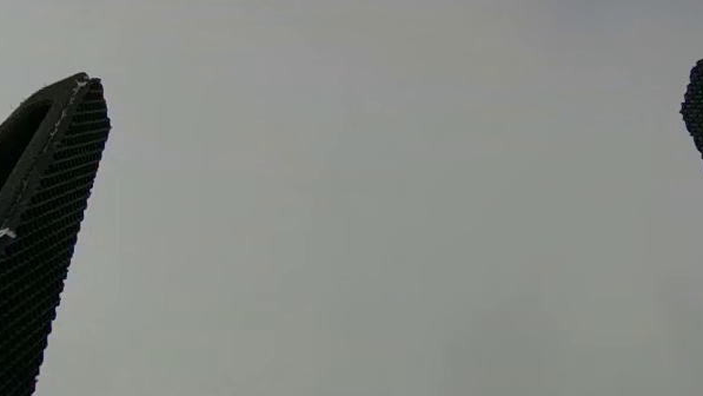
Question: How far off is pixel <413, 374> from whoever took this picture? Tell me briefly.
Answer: It's roughly 252 mm from the lens.

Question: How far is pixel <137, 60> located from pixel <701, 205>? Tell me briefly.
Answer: I get 261 mm.

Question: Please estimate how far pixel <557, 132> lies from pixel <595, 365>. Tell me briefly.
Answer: My estimate is 123 mm.

